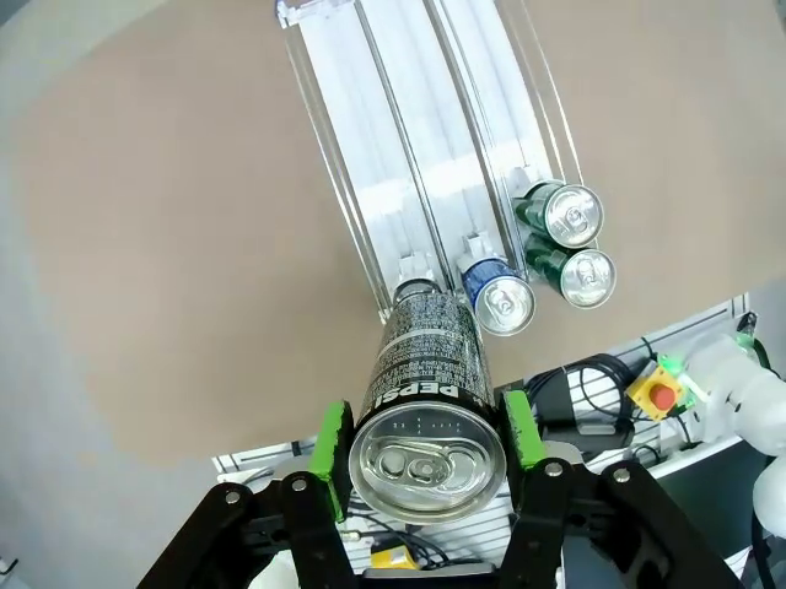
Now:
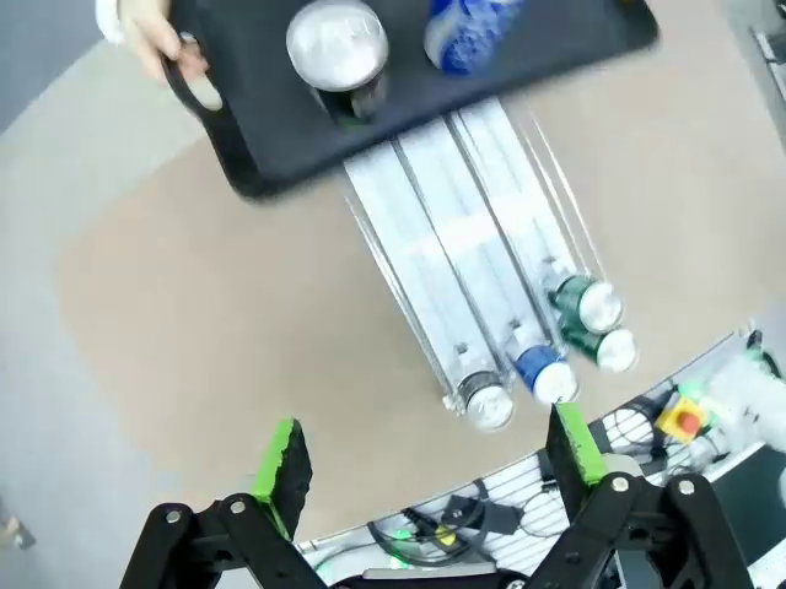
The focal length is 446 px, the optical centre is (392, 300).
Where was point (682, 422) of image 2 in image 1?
[655, 396]
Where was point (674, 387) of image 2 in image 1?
[652, 355]
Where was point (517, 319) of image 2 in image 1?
[476, 231]
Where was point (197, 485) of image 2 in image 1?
[112, 378]
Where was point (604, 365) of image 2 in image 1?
[570, 291]
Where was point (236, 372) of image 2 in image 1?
[160, 254]
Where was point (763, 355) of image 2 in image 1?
[754, 342]
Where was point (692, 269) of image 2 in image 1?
[690, 218]
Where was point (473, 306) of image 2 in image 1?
[427, 207]
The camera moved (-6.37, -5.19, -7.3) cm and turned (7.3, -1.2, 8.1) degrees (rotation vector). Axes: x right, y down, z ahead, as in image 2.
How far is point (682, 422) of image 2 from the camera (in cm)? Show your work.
In image 1: (655, 396)
Lens distortion: too large to triangulate
Depth by eye: about 64.2 cm
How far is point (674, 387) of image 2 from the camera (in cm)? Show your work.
In image 1: (652, 355)
Lens distortion: too large to triangulate
Depth by eye: about 72.7 cm
